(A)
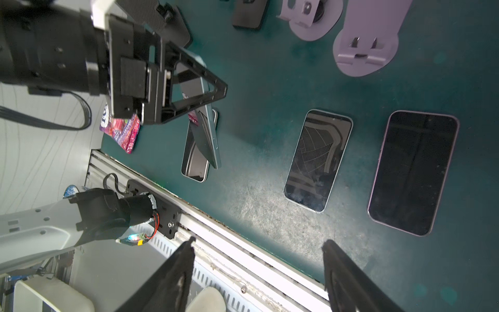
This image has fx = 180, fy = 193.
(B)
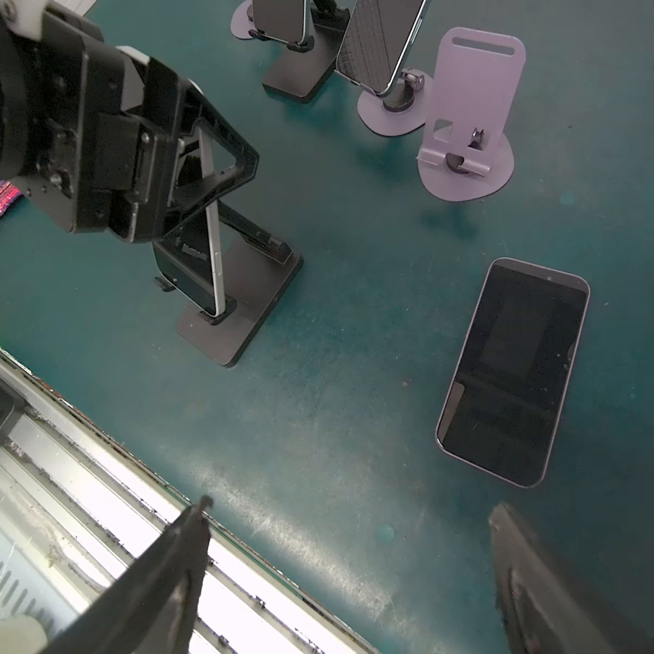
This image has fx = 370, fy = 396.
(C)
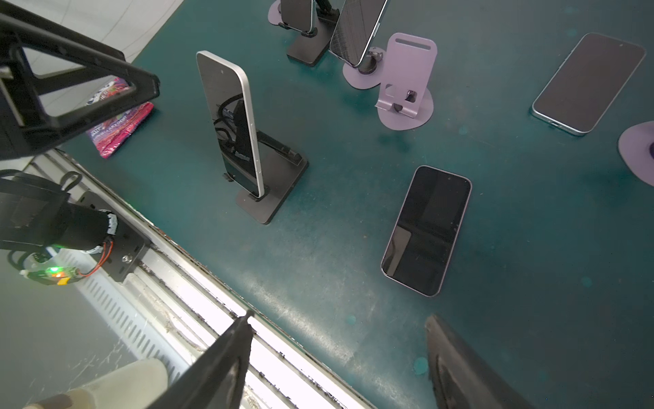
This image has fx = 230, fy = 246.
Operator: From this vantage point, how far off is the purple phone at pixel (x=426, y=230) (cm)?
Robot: approximately 28.7 centimetres
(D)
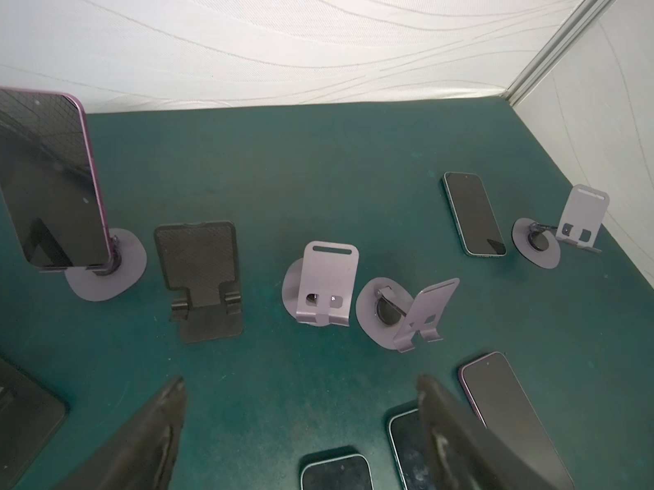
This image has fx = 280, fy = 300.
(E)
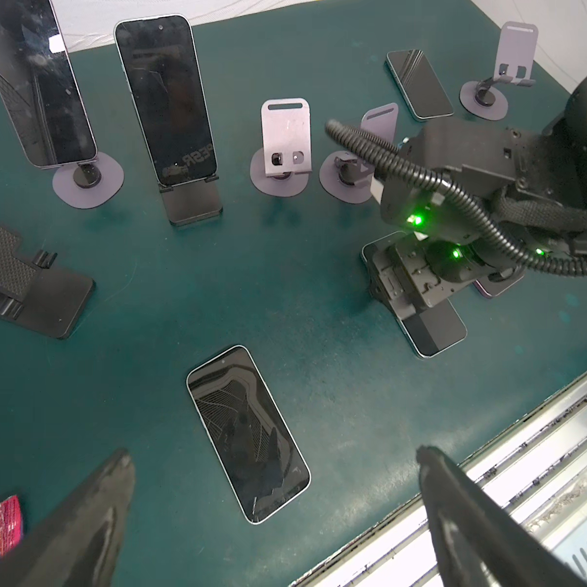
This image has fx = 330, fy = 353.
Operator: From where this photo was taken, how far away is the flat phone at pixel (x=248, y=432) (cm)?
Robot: approximately 33.2 centimetres
